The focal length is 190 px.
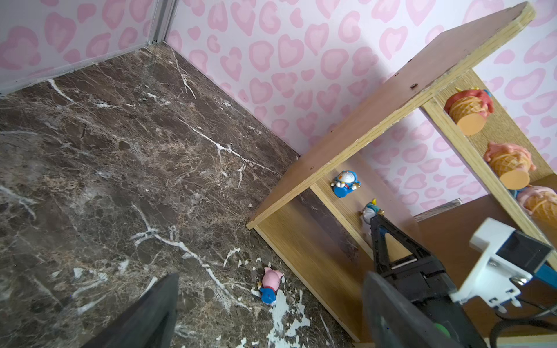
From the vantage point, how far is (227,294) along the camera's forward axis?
11.62 inches

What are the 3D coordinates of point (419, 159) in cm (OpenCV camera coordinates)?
(48.7, -4.4, 64.6)

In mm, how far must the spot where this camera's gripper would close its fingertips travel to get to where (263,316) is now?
272

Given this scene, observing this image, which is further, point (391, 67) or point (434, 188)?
point (434, 188)

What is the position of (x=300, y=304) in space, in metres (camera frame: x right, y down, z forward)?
(0.052, 0.230, 0.364)

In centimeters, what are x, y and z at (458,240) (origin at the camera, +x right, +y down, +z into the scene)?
(36.9, 12.4, 38.5)

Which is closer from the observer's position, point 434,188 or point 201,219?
point 201,219

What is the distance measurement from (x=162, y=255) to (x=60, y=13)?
0.384 metres

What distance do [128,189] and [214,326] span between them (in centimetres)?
21.7

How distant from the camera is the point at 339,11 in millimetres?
458

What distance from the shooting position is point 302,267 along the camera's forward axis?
0.385m

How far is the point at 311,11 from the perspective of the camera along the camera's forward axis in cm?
46.5

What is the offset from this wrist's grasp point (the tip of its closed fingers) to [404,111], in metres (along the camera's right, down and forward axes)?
(0.133, -0.109, 0.101)

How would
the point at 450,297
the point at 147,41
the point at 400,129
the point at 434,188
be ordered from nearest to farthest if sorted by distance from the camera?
the point at 450,297, the point at 147,41, the point at 400,129, the point at 434,188

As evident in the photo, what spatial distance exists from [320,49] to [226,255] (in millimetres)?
507

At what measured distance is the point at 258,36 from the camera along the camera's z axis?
511 mm

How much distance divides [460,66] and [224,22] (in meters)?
0.523

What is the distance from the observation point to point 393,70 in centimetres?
50.9

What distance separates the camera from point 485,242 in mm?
198

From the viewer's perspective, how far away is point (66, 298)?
0.198m

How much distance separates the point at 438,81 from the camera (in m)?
0.176

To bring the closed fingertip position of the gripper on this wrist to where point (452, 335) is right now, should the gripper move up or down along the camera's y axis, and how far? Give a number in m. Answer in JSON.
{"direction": "down", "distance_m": 0.088}

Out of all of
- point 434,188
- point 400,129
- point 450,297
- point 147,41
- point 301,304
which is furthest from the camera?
point 434,188

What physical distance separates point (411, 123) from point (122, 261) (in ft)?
2.416

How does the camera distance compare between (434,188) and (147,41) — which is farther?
(434,188)

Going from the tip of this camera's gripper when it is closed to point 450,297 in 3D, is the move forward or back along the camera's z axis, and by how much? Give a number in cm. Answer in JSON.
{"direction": "forward", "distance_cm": 9.7}

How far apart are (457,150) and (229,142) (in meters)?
0.403
